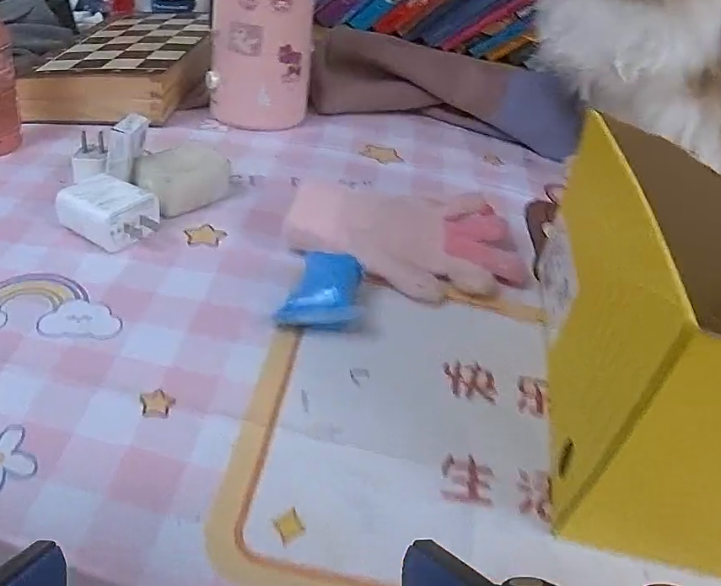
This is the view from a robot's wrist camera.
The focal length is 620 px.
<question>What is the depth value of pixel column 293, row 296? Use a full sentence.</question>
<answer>The camera is separated from pixel column 293, row 296 by 318 millimeters.</answer>
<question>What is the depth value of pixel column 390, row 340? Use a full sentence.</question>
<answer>The camera is separated from pixel column 390, row 340 by 328 millimeters.</answer>
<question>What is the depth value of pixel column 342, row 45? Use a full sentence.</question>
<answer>The camera is separated from pixel column 342, row 45 by 616 millimeters.</answer>
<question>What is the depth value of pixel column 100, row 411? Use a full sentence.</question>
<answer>The camera is separated from pixel column 100, row 411 by 255 millimeters.</answer>
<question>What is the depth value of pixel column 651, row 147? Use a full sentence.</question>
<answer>The camera is separated from pixel column 651, row 147 by 350 millimeters.</answer>
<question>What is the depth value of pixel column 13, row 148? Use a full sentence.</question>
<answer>The camera is separated from pixel column 13, row 148 by 447 millimeters.</answer>
